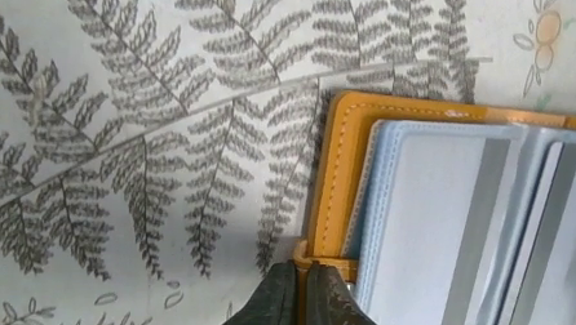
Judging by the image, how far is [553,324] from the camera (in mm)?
220

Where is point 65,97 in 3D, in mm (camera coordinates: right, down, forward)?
(-45, -13, 115)

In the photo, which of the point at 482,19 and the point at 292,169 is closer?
the point at 292,169

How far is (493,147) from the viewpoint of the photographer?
0.17 meters

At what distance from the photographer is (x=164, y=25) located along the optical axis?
0.12 meters

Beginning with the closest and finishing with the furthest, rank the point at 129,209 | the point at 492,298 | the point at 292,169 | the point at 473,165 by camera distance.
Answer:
the point at 129,209
the point at 292,169
the point at 473,165
the point at 492,298

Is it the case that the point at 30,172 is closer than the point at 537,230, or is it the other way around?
the point at 30,172

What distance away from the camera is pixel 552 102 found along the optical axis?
0.20 metres

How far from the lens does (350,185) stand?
152mm

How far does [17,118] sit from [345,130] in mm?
77

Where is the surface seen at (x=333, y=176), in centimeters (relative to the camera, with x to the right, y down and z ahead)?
(1.2, 0.4, 14.9)

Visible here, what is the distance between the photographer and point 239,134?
0.14m

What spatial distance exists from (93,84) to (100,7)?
1.5 cm

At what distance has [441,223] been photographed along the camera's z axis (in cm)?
16.7

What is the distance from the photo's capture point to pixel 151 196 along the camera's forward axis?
0.13 m

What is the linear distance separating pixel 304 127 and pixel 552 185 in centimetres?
10.2

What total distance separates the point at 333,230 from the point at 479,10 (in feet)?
0.26

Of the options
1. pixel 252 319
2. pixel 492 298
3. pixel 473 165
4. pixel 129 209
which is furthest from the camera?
pixel 492 298

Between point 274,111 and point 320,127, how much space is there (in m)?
0.01

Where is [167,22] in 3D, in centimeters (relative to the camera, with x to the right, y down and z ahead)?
(-2.5, -2.9, 12.2)

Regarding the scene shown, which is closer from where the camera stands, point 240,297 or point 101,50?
point 101,50

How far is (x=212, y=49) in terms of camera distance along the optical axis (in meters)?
0.13
